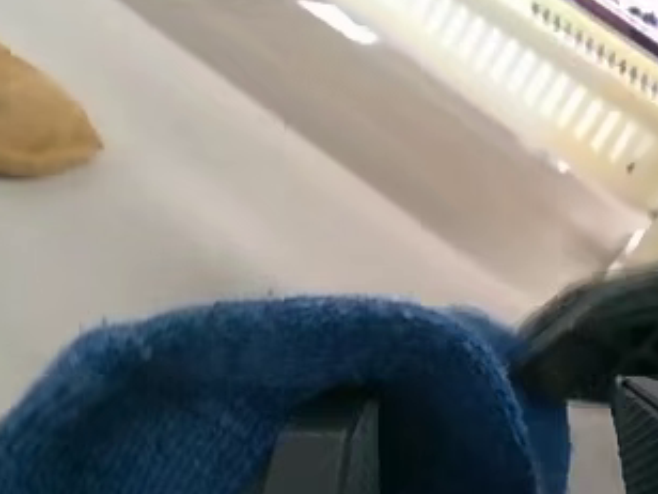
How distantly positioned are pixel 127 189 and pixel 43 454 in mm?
185

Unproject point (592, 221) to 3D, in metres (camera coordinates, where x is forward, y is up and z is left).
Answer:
(0.502, 0.016, -0.159)

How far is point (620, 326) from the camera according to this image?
17.1 centimetres

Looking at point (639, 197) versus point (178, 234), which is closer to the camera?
point (178, 234)

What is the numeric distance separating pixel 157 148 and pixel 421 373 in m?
0.23

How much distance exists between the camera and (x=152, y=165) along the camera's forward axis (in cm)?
29.5

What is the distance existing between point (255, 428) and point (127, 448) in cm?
1.5

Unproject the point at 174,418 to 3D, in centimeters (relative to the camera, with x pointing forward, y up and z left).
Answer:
(9.9, -2.0, 1.8)

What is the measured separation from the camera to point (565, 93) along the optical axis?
0.36 metres

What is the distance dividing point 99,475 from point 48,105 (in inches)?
8.07

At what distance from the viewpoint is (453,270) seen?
0.35 metres

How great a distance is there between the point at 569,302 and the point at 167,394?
0.366 ft

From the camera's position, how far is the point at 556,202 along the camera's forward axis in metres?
0.51

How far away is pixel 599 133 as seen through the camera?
35.6cm

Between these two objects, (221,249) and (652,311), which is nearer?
(652,311)

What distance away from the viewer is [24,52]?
321mm

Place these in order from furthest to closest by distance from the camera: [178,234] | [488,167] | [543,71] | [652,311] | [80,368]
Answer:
[488,167], [543,71], [178,234], [652,311], [80,368]

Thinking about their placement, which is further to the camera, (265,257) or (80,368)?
(265,257)

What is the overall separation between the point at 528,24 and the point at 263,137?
0.12m

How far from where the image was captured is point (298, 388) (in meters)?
0.10

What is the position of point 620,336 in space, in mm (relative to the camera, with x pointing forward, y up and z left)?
(172, -19, -61)

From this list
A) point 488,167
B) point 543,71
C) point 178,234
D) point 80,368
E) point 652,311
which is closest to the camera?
point 80,368

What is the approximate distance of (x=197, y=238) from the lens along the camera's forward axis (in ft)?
0.88
